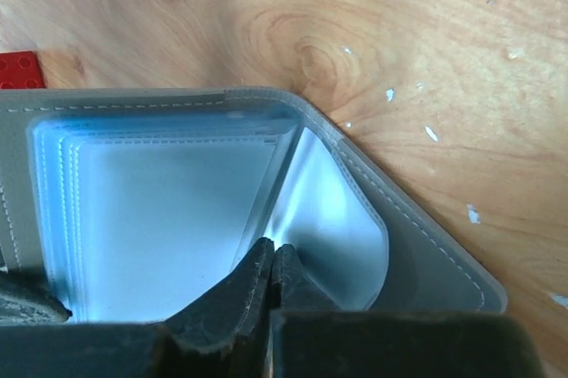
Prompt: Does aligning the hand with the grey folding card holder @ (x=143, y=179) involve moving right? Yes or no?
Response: no

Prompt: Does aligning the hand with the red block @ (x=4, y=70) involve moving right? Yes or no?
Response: no

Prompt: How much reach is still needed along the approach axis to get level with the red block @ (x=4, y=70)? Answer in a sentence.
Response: The along-axis distance from the fingertips to the red block @ (x=4, y=70) works out to 19 centimetres.

